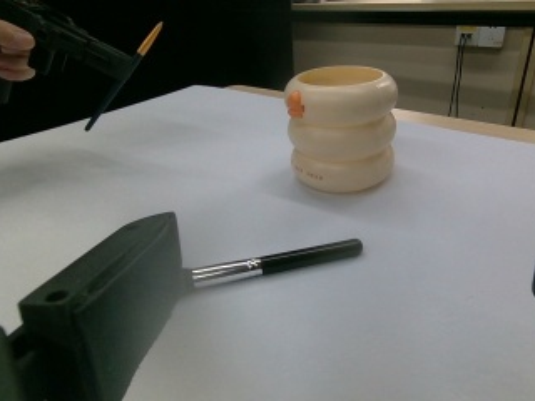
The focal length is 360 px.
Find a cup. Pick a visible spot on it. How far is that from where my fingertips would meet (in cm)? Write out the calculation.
Where the fingertips would meet: at (352, 227), depth ~ 11.2 cm
Cup: at (340, 96), depth ~ 29.3 cm
Ahead = object depth - fingertip depth = 29.3 - 11.2 = 18.1 cm
Right of the fingertips ~ 0.5 cm
Down from the fingertips ~ -9.3 cm
Total distance = sqrt(ahead**2 + right**2 + down**2) = sqrt(18.1**2 + 0.5**2 + (-9.3)**2) = 20.4 cm
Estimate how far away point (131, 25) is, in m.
1.060
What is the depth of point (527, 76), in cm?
133.0
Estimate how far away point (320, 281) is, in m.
0.247
